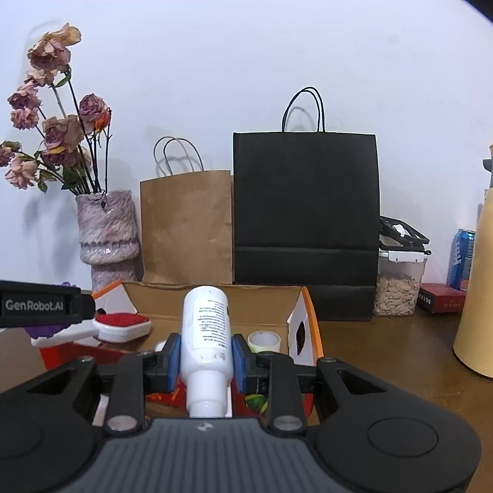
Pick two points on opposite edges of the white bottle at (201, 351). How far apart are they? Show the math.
Physical span ≈ 2.3 cm
Endpoints: (181, 351), (231, 351)
Span in pixels = 231 − 181 = 50 px
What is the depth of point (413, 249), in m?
0.398
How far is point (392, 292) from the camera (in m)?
0.434
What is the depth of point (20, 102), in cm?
36.6
